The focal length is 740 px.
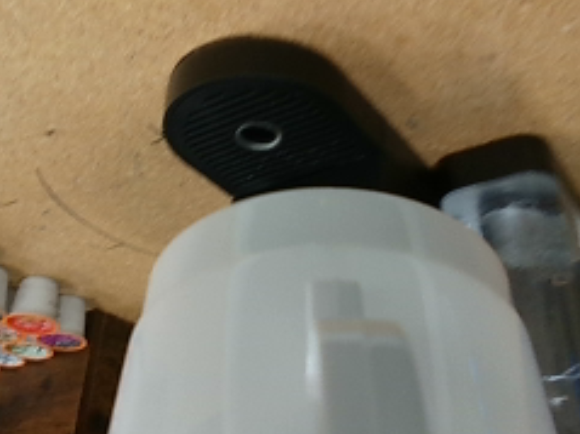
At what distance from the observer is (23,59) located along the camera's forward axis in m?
0.44

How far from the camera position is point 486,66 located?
0.43 meters

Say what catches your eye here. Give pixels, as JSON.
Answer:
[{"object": "white cup", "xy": [336, 352]}]

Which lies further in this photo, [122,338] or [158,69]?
[122,338]

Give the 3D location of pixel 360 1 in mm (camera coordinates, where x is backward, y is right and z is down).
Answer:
(-393, 37, -114)

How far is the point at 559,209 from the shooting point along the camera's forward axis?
18.86 inches

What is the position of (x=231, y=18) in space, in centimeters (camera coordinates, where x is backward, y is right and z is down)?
(-40.7, -3.2, -11.0)

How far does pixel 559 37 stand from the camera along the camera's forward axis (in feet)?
1.35

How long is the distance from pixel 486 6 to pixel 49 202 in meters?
0.37

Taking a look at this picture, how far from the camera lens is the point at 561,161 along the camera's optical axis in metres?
0.52

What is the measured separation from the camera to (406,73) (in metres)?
0.44

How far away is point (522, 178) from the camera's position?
47.9cm

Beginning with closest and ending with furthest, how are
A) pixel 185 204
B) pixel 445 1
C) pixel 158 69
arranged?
pixel 445 1 < pixel 158 69 < pixel 185 204

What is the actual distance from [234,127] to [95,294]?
37.2 centimetres

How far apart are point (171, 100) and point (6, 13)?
0.332 feet

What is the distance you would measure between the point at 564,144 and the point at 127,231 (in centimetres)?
35.2

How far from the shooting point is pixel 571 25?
40.4cm

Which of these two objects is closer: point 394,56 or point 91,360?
point 394,56
